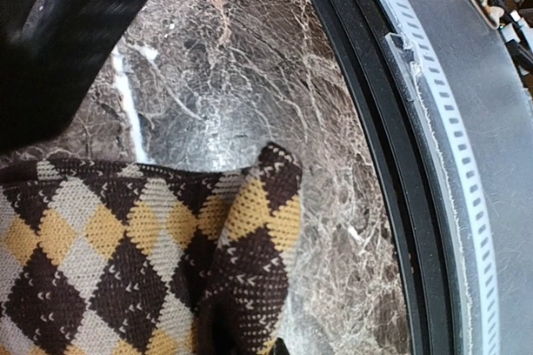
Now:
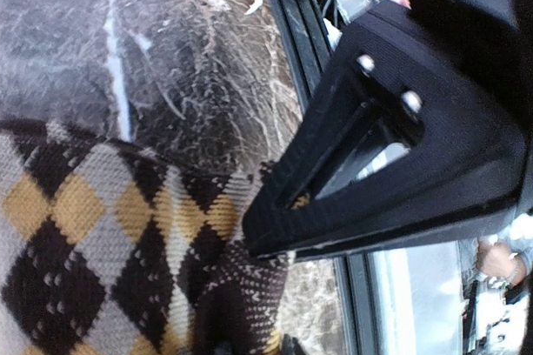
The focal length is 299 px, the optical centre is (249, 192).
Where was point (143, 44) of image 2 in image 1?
[149, 54]
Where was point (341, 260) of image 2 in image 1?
[405, 244]
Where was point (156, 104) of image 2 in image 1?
[169, 111]
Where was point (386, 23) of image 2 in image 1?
out of view
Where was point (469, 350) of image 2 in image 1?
out of view
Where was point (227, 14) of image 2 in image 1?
out of view
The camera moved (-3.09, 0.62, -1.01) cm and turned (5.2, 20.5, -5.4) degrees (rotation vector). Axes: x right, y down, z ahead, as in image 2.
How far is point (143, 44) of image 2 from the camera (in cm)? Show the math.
Same point in image 1: (149, 54)
Lens distortion: too large to triangulate
Depth ≈ 10.6 cm
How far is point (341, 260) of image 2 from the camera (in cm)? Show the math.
Same point in image 1: (405, 244)
Lens distortion: too large to triangulate
Depth ≈ 17.4 cm
